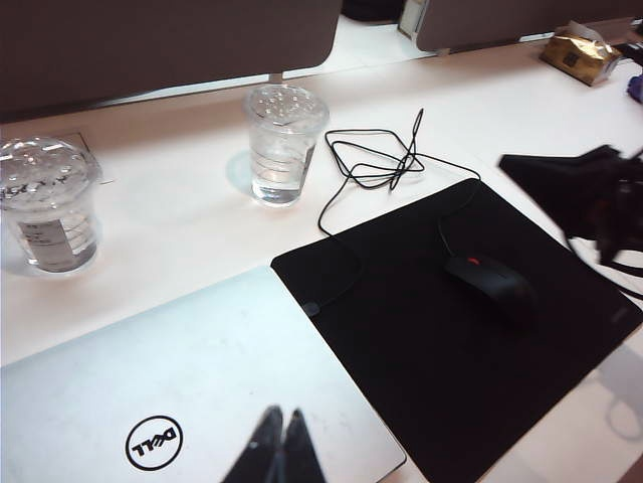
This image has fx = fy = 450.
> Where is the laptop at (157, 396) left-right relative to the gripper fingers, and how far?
13.1 centimetres to the left
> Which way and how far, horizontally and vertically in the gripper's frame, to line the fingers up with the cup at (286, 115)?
4.2 centimetres to the left, then 4.0 centimetres down
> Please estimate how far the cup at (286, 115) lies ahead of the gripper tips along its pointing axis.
43.8 centimetres
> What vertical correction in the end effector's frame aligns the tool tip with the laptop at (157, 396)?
20.6 centimetres down
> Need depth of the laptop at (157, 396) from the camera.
36.7 centimetres
